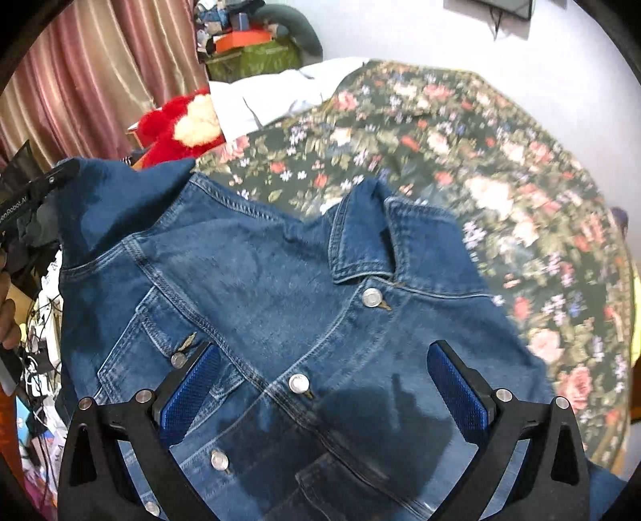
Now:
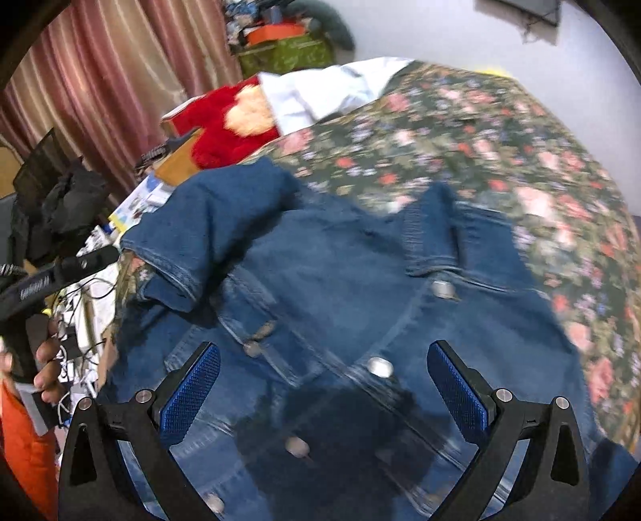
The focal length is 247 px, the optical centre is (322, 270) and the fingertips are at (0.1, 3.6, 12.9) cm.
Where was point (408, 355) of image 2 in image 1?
[331, 372]
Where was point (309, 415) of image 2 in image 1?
[230, 429]
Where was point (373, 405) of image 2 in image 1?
[290, 423]
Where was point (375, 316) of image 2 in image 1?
[298, 329]
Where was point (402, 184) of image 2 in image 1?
[336, 185]
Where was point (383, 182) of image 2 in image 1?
[317, 185]
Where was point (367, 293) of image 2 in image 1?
[290, 303]
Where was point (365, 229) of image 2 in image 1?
[286, 235]
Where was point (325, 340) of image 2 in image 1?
[248, 353]
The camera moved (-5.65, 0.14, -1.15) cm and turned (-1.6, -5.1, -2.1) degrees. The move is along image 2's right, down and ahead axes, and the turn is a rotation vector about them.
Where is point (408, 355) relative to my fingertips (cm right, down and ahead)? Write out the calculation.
Same point in image 1: (331, 372)
Lens distortion: too large to triangulate
Depth ≈ 20.3 cm
Right of the camera ≈ 7.7 cm
Down from the camera ≈ 7.7 cm
Offset = (right, down, depth) - fingertips = (7.7, 7.7, 20.3) - (0.1, 3.6, 12.9) = (7.6, 4.1, 7.4) cm
Between the fingers? no
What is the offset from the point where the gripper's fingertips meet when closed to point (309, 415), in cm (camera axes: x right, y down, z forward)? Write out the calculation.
Same point in image 1: (230, 429)
Lens distortion: too large to triangulate
Depth ≈ 19.1 cm
Right of the camera ≈ -1.2 cm
Down from the camera ≈ 12.9 cm
Offset = (right, down, depth) - fingertips = (-1.2, 12.9, 19.1) - (0.1, 3.6, 12.9) = (-1.3, 9.3, 6.2) cm
Between the fingers? no
